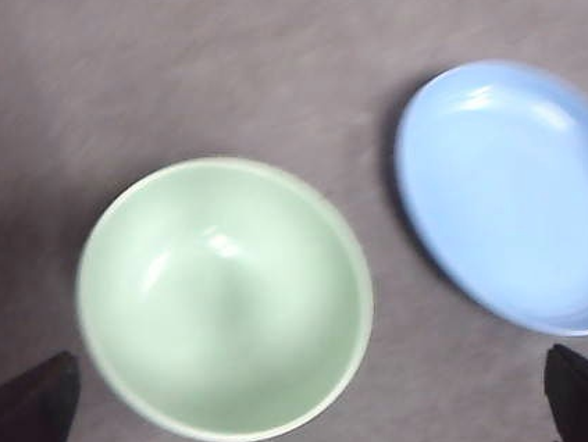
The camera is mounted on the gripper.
farthest of the spot at pixel (313, 248) and the spot at pixel (464, 113) ... the spot at pixel (464, 113)
bowl in frame ... yes
